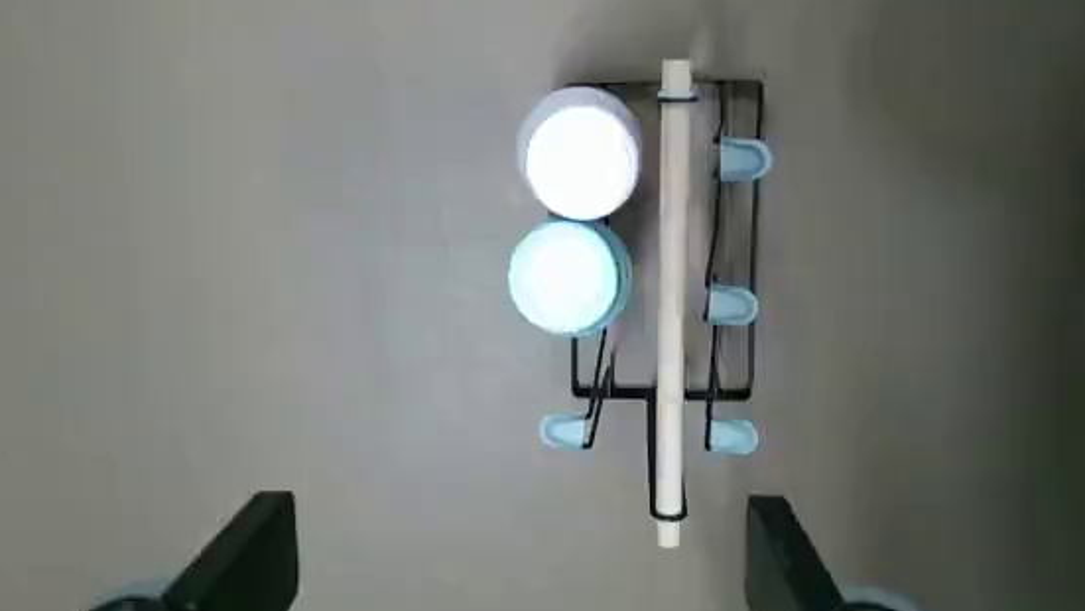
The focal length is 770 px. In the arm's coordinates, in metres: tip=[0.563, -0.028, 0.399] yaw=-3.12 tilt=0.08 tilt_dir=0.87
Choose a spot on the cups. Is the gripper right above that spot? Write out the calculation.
Cups: pixel (568, 280)
Going straight down, the gripper lands at: (584, 268)
Gap right in the image ≈ -0.008 m
Gap up in the image ≈ -0.007 m
Image right, in the arm's axes = (cos(yaw), sin(yaw)) = (cos(-3.12), sin(-3.12)) = (-1.000, -0.022)
Image up, in the arm's axes = (-sin(yaw), cos(yaw)) = (0.022, -1.000)
Move = gap right · image right + gap up · image up = -0.008 · (-1.000, -0.022) + (-0.007) · (0.022, -1.000) = (0.008, 0.007) m
Goal = tip + move = (0.563, -0.028) + (0.008, 0.007) = (0.571, -0.021) m
Distance to move = √(0.008² + 0.007²) = 0.011 m
Lined up (within 0.02 m)? 0.011 < 0.02, so yes
